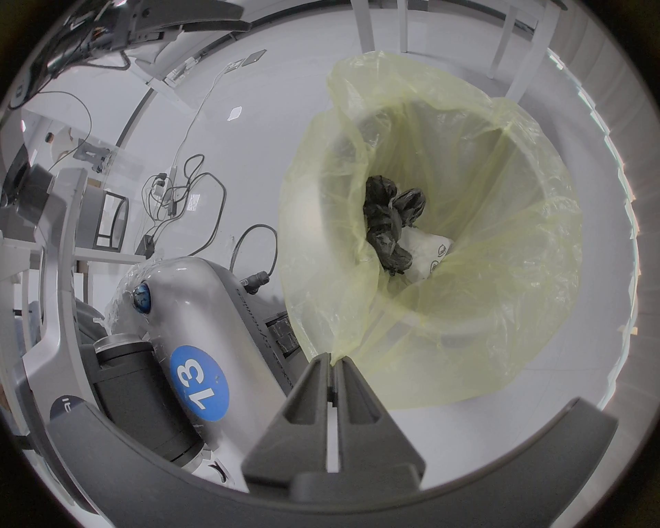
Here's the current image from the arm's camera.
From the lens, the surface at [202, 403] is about 14.8 cm away.
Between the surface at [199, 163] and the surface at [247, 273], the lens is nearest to the surface at [247, 273].
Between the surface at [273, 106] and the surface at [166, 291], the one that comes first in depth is the surface at [166, 291].
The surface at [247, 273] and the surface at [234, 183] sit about 29.1 cm from each other.
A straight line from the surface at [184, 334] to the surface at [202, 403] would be 8.5 cm long.
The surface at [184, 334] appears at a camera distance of 16.4 cm.
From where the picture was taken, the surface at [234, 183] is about 49.0 cm away.
